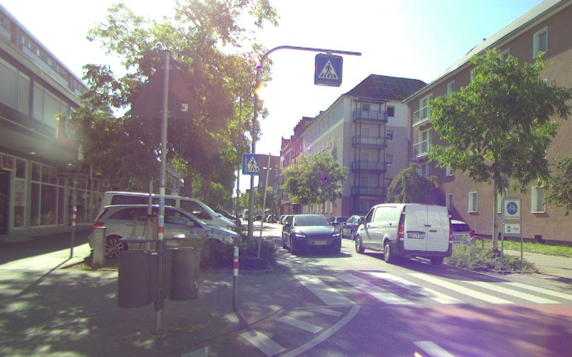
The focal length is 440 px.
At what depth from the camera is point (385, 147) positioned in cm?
5185

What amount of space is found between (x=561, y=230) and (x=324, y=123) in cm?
4196

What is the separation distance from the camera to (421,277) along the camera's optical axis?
10286 mm

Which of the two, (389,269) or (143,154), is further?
(389,269)

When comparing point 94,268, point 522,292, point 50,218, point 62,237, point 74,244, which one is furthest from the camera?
point 50,218

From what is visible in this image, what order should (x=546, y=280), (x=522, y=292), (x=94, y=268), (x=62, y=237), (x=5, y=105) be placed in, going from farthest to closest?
(x=62, y=237), (x=5, y=105), (x=94, y=268), (x=546, y=280), (x=522, y=292)

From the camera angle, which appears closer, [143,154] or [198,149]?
[143,154]

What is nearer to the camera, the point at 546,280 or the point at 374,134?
the point at 546,280

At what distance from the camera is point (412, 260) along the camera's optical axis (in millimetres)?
14080

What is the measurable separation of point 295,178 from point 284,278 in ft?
122

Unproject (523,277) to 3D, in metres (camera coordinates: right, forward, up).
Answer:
(6.25, 10.71, -2.49)

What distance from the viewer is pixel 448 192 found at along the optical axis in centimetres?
3279

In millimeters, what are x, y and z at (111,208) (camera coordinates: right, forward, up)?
(-4959, 13353, -873)

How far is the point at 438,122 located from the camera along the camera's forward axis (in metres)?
13.6

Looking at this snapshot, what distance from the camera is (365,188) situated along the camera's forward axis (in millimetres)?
49253

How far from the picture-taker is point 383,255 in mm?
15554

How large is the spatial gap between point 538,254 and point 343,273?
10168mm

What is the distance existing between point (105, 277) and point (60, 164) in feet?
49.3

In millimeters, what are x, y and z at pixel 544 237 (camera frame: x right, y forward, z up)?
(13867, 21807, -3026)

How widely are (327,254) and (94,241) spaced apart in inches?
293

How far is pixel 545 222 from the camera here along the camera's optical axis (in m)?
21.6

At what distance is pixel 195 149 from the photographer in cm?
1154

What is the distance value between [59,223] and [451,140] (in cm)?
1978
